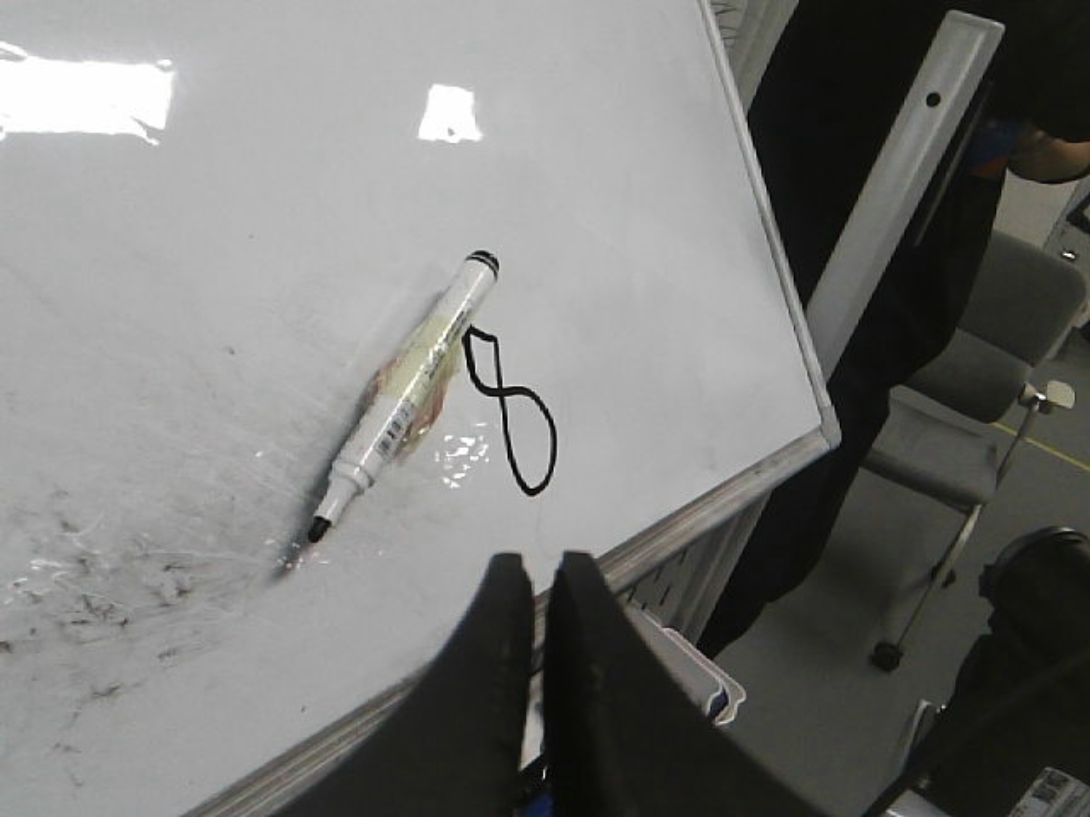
Prompt: I'm about to grab the marker. How wide is it? Roughly is fine. Answer in a sentence.
Response: It's about 2 cm across.

Prompt: distance from camera to the marker? Roughly is fine. Tell me briefly.
Response: 31 cm, roughly.

